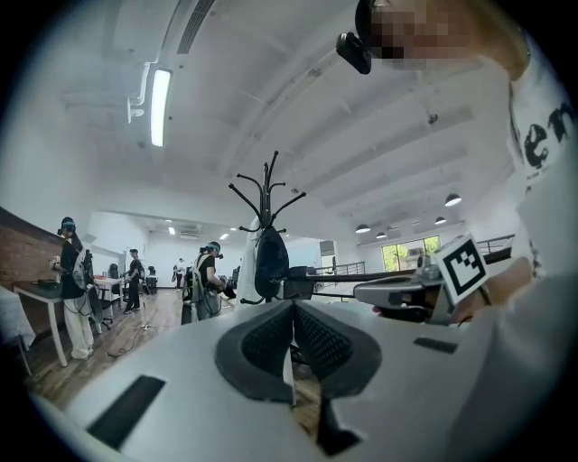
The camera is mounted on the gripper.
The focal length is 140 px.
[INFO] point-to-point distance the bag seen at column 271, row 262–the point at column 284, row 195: 4.06 m
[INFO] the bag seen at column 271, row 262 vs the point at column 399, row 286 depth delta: 0.36 m
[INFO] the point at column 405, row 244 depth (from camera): 5.43 m
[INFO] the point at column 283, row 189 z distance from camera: 4.25 m
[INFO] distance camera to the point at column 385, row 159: 2.99 m
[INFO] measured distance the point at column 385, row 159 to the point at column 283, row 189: 3.13 m
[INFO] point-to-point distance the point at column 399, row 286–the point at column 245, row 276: 0.73 m
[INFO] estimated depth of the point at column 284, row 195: 4.36 m
